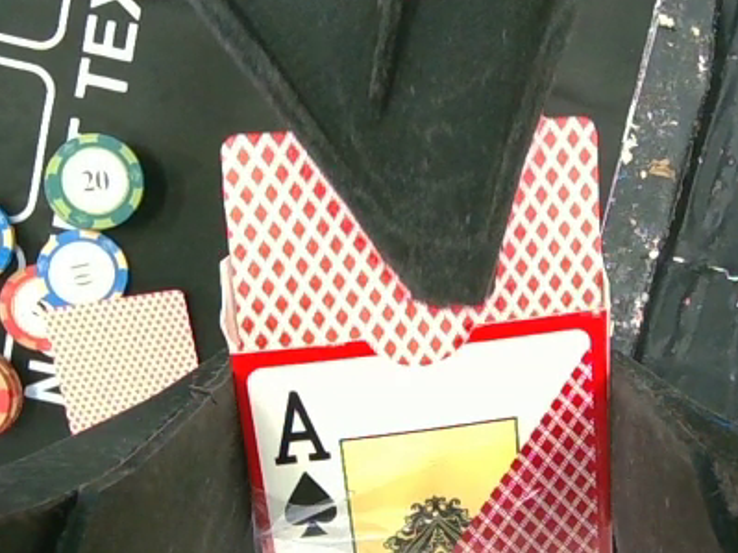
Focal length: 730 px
**From the camera's point of view, which is nearer: the spot at column 576, row 102 or the spot at column 243, row 246?**
the spot at column 243, row 246

**Less than 20 centimeters from the camera: is that where the spot at column 0, row 272 is? True or false?**
false

**What's the difference between how far the spot at column 34, row 4 is and how far the spot at column 479, row 313 is from the camera?**
approx. 21.1 centimeters

